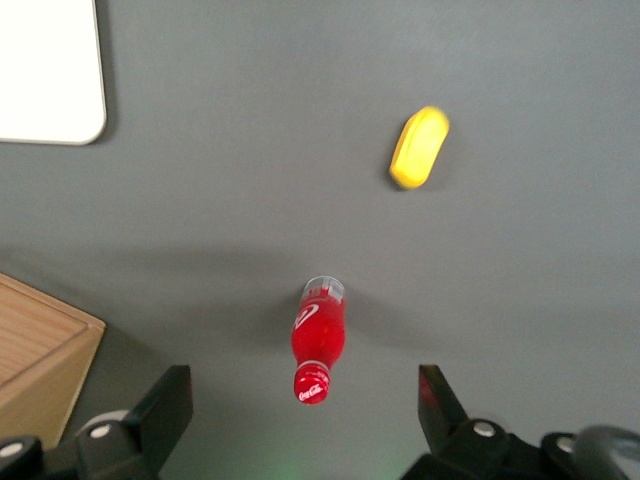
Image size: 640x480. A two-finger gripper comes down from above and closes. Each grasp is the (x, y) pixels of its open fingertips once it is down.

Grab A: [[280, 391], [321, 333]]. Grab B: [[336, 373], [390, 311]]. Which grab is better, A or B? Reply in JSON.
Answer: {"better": "A", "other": "finger_hits_object"}

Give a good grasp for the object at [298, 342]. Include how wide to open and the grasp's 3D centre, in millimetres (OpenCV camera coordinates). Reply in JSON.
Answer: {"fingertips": [[272, 350], [355, 377]], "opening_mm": 74, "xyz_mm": [-9, 103, 320]}

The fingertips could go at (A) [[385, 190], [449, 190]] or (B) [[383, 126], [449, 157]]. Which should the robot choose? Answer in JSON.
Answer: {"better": "B", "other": "slips"}

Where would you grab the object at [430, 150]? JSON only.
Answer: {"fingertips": [[389, 137], [439, 157]]}

